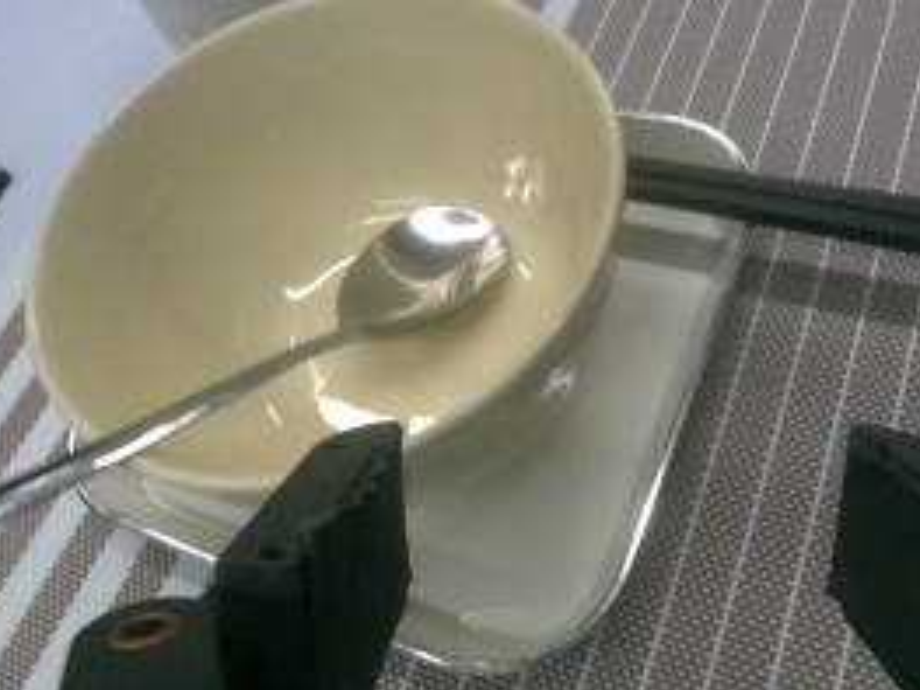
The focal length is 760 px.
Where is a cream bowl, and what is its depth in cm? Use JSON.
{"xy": [348, 113], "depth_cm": 18.8}
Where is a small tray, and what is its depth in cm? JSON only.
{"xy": [522, 530], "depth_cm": 18.3}
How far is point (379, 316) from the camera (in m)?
0.18
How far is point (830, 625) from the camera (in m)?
0.17
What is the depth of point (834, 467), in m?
0.18
